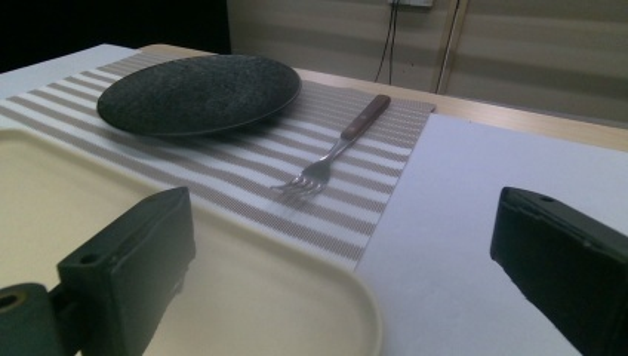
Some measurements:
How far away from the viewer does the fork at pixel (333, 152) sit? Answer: Relative to the camera, the fork at pixel (333, 152) sits at a depth of 11.1 in.
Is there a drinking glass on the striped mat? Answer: No, there isn't.
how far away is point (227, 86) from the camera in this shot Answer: From where the picture was taken, point (227, 86) is about 14.9 in away.
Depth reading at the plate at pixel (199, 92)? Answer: The photo places the plate at pixel (199, 92) at a depth of 14.5 in.
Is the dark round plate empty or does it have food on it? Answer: The dark round plate is empty.
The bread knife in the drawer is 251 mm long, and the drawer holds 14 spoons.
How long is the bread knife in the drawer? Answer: The bread knife is 251 mm long.
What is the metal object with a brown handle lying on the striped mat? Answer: A fork
